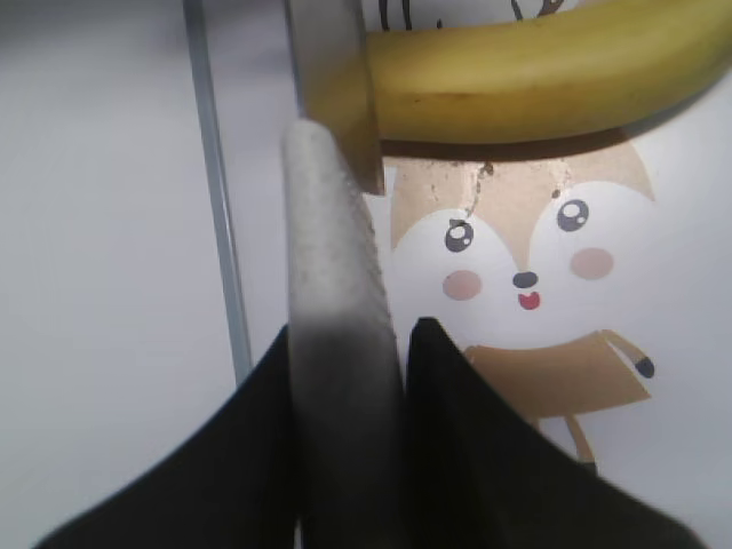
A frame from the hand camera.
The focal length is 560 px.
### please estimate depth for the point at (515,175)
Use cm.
19.6 centimetres.

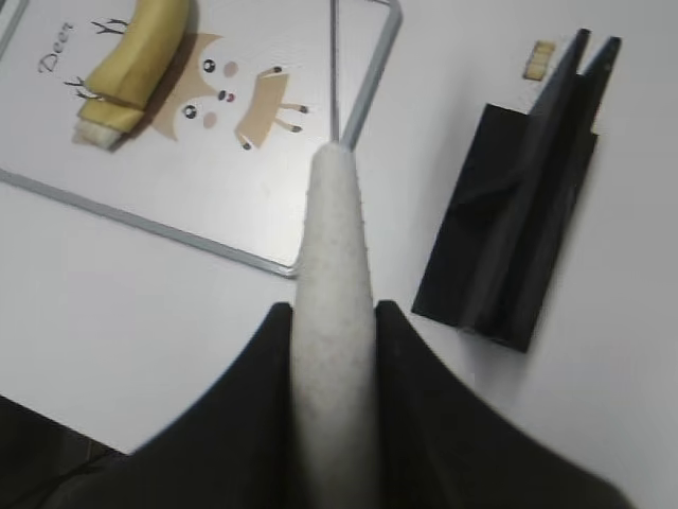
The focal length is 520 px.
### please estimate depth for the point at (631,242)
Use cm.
35.3 centimetres.

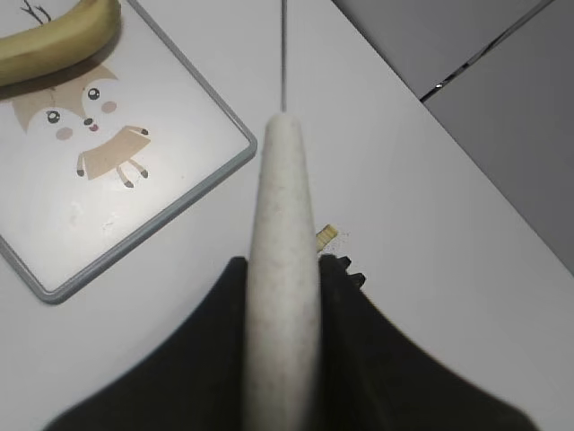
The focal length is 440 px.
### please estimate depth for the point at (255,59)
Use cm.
45.0 centimetres.

